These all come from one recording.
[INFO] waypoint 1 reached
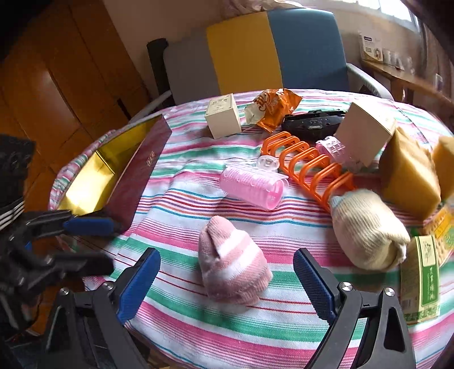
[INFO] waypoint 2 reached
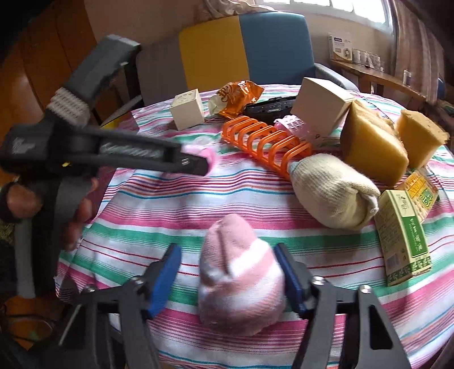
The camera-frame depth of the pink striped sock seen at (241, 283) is 8 centimetres.
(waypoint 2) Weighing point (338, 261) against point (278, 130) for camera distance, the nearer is point (338, 261).
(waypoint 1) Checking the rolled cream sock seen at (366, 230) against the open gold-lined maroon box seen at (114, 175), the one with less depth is the rolled cream sock.
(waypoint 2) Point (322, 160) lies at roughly 12 centimetres from the camera.
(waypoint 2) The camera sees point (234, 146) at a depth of 22 centimetres.
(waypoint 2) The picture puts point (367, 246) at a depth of 10 centimetres.
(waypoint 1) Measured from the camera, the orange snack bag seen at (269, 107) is 26 centimetres away.
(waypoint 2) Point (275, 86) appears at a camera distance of 37 centimetres.
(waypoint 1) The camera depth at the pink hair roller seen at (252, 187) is 16 centimetres.
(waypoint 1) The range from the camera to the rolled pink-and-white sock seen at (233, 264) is 11 centimetres.
